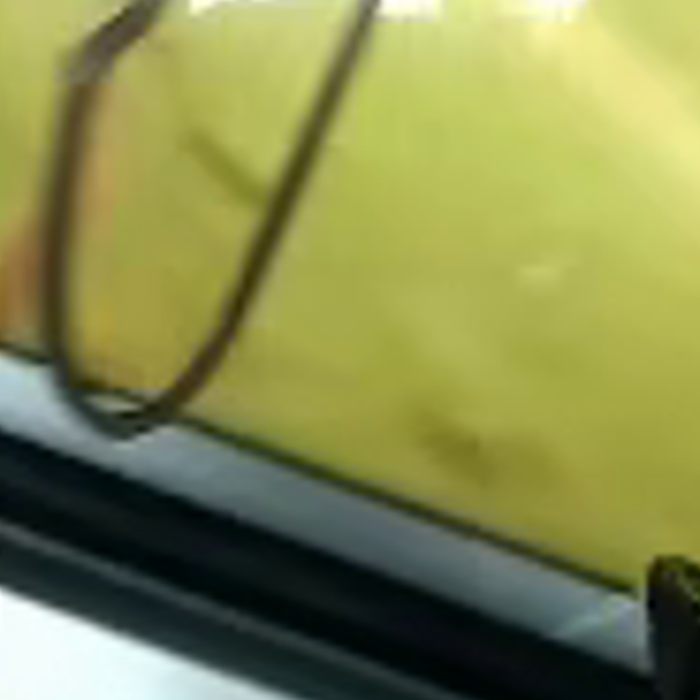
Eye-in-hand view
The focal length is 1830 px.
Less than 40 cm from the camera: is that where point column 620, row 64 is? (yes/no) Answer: Yes
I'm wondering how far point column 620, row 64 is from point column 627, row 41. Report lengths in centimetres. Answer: Straight line: 0.4 cm.
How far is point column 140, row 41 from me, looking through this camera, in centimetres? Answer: Looks like 29.9 cm.
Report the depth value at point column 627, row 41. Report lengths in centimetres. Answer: Roughly 29.8 cm from the viewpoint.
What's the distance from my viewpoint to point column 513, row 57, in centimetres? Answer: Maybe 29.9 cm.
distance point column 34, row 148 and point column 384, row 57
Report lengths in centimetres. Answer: Straight line: 6.1 cm.
